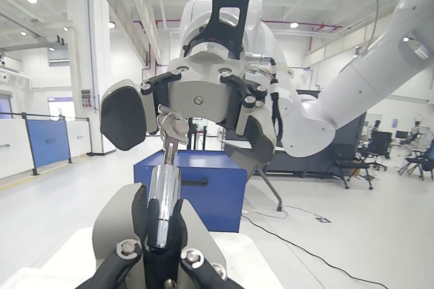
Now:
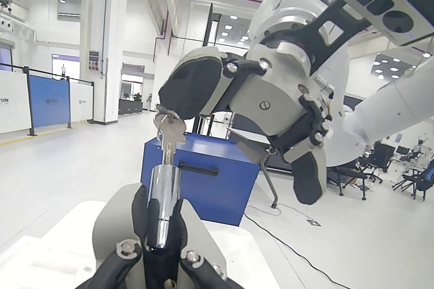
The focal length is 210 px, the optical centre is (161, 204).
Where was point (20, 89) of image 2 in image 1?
[20, 133]
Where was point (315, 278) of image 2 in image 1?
[333, 276]
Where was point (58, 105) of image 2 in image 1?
[57, 143]
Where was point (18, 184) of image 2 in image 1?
[25, 222]
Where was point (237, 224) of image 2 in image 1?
[236, 231]
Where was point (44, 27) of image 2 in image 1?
[38, 75]
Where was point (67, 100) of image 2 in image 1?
[65, 137]
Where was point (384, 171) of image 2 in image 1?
[387, 158]
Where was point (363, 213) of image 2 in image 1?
[371, 202]
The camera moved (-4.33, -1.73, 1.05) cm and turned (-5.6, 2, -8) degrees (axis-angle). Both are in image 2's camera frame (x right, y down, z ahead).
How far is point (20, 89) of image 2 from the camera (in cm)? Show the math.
In image 1: (20, 133)
Lens distortion: too large to triangulate
Depth by eye ≈ 347.5 cm
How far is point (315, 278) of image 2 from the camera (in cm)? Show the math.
In image 1: (333, 276)
Lens distortion: too large to triangulate
Depth by eye ≈ 148.1 cm
